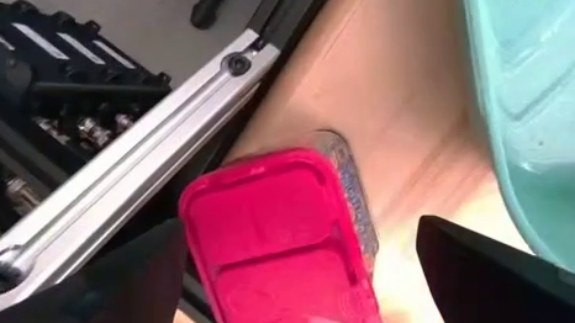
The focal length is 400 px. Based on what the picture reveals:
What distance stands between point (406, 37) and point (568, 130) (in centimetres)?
7.2

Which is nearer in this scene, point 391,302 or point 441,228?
point 441,228

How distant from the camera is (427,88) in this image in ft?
0.580

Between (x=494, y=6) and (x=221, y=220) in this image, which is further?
(x=494, y=6)

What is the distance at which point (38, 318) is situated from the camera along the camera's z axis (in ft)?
0.179

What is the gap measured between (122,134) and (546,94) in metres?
0.162

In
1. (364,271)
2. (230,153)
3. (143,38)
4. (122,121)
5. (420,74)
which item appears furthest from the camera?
(143,38)

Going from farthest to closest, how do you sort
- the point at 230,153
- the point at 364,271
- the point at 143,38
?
the point at 143,38, the point at 230,153, the point at 364,271

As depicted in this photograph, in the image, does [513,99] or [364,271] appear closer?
[364,271]

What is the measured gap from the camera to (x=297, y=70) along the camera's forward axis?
0.188 metres

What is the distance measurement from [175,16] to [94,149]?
3.094 ft

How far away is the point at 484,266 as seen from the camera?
8.1 centimetres

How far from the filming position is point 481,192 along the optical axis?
0.585 ft

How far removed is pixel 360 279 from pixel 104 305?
0.071 metres

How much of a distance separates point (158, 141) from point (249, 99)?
0.183 feet

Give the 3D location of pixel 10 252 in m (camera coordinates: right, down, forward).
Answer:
(-0.084, 0.027, 0.114)

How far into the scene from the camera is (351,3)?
0.178 meters

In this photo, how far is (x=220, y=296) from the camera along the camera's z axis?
0.120 metres

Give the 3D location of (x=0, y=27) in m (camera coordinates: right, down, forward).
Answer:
(-0.190, -0.089, 0.253)

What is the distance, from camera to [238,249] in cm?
11.6

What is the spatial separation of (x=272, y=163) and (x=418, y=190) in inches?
3.81

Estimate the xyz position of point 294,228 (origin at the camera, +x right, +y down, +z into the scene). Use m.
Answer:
(0.002, 0.019, 0.111)

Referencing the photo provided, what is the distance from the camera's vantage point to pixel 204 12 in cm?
106.2
